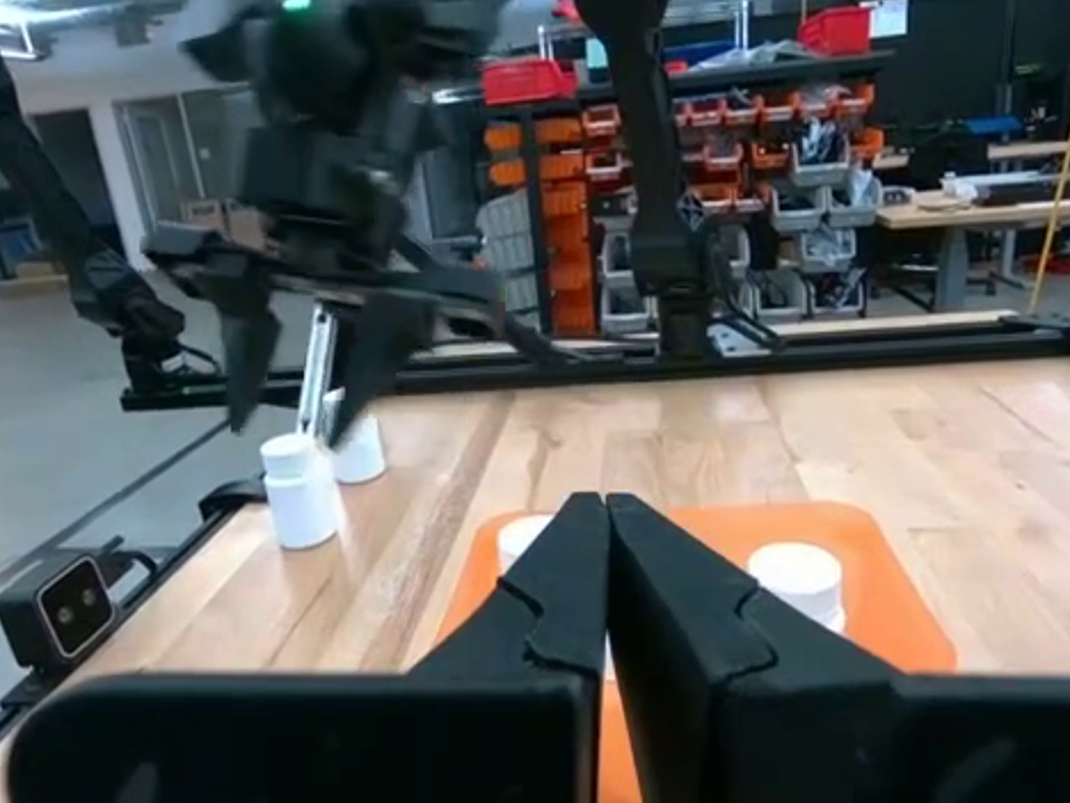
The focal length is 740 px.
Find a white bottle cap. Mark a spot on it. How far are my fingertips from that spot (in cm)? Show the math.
Where the fingertips would meet: pixel (596, 520), depth ≈ 10.9 cm
White bottle cap: pixel (794, 570), depth ≈ 30.0 cm
Ahead = object depth − fingertip depth = 30.0 − 10.9 = 19.1 cm
Right of the fingertips ≈ 9.9 cm
Down from the fingertips ≈ 5.3 cm
Straight-line distance = √(ahead² + right² + down²) = √(19.1² + 9.9² + 5.3²) = 22.2 cm
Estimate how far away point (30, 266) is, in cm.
474.7
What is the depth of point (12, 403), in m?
3.77
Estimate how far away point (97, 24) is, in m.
4.36
